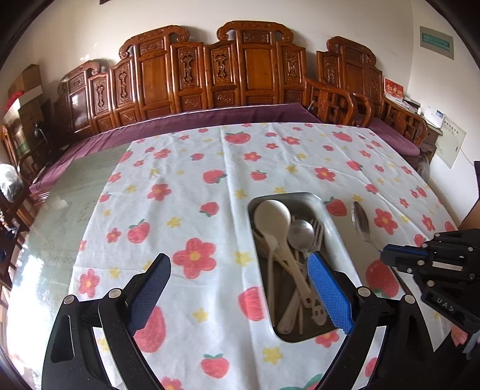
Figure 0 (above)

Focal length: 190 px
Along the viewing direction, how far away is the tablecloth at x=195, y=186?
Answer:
384 mm
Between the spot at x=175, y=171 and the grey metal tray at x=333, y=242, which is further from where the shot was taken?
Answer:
The spot at x=175, y=171
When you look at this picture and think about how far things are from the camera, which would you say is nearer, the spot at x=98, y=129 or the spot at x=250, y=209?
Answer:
The spot at x=250, y=209
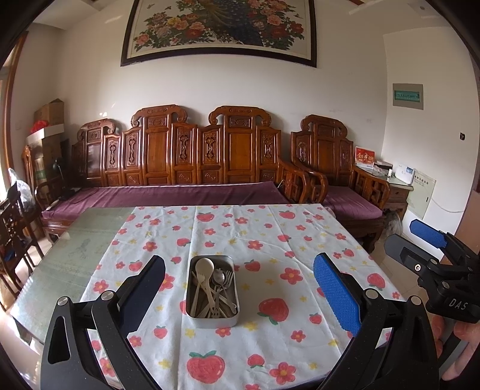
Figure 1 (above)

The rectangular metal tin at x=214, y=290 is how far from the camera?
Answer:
448 mm
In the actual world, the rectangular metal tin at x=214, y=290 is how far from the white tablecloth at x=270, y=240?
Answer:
315 mm
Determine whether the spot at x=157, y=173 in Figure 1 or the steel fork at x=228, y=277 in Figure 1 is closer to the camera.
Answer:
The steel fork at x=228, y=277 in Figure 1
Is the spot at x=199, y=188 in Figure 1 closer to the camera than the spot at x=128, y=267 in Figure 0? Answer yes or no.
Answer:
No
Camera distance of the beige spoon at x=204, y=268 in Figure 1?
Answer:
502 mm
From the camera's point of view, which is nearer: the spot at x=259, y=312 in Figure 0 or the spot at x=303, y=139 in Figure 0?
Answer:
The spot at x=259, y=312 in Figure 0
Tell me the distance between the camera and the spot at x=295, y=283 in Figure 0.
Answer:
231 mm
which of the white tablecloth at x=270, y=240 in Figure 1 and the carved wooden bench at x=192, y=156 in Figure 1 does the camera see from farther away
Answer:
The carved wooden bench
